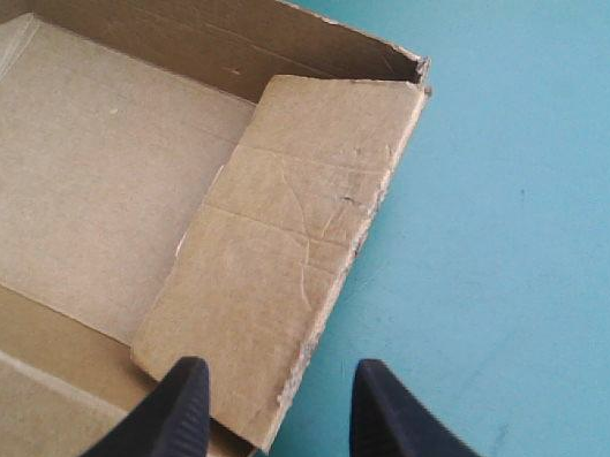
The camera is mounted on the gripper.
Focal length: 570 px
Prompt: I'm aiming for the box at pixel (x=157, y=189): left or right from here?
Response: Pretty sure it's left.

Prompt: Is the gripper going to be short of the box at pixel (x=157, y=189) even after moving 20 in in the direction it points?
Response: No

